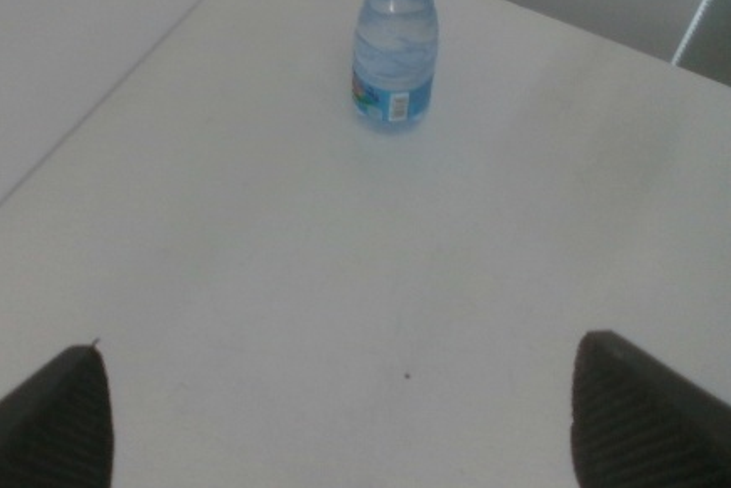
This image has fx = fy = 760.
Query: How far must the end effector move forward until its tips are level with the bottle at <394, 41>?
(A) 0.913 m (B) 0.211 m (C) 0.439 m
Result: C
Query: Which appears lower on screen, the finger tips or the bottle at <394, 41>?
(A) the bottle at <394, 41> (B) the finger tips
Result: B
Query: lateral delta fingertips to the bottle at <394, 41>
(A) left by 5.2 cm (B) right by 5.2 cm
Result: B
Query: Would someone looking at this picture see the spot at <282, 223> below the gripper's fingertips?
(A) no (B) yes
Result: A
